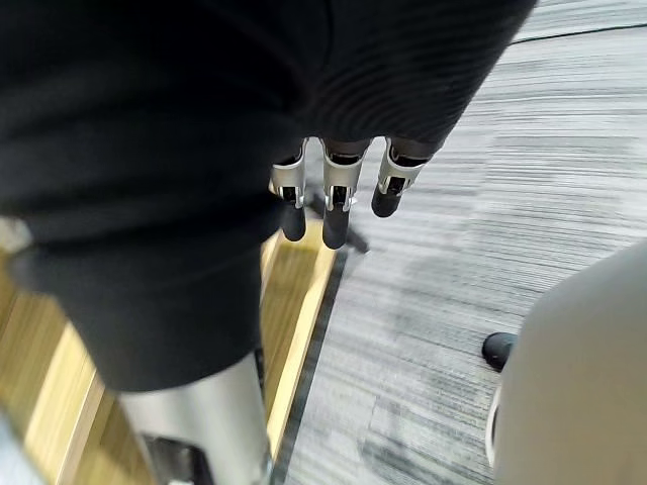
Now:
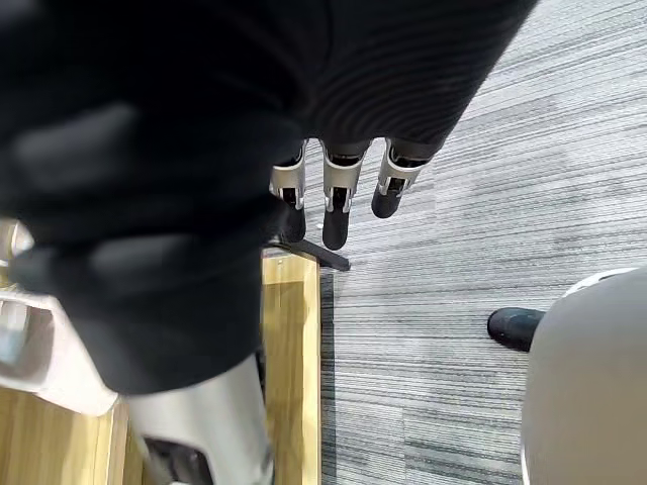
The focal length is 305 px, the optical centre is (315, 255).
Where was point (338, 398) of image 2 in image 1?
[318, 370]
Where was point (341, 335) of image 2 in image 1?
[338, 313]
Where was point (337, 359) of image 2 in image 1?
[328, 333]
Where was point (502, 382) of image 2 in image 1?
[480, 401]
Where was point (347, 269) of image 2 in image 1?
[364, 251]
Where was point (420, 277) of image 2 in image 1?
[432, 280]
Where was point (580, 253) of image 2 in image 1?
hidden
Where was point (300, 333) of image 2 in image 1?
[301, 299]
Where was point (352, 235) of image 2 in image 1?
[377, 221]
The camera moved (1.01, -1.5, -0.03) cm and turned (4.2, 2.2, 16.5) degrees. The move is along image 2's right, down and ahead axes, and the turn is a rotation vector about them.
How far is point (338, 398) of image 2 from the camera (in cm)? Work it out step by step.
Same point in image 1: (318, 370)
Lens distortion: small
Without the rotation = (318, 370) rotated by (-4.2, -2.2, -16.5) degrees = (343, 392)
Disparity in y = 392 − 398 = -6 px, too small to triangulate
Estimated depth ≈ 62.0 cm
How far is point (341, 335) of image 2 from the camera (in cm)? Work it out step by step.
Same point in image 1: (338, 313)
Lens distortion: small
Without the rotation = (338, 313) rotated by (-4.2, -2.2, -16.5) degrees = (346, 329)
Disparity in y = 329 − 335 = -6 px, too small to triangulate
Estimated depth ≈ 64.3 cm
